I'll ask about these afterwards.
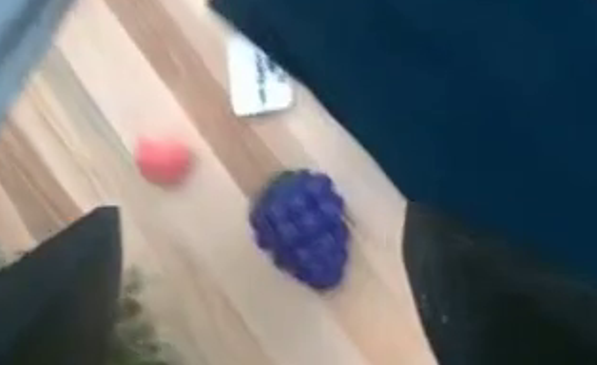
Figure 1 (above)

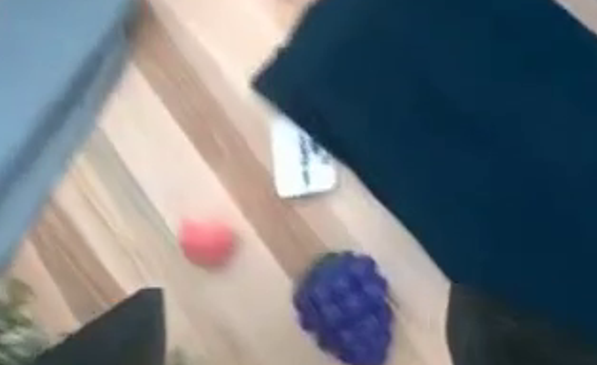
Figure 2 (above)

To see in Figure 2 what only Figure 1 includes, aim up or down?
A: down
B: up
A

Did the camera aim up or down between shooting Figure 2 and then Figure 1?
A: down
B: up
A

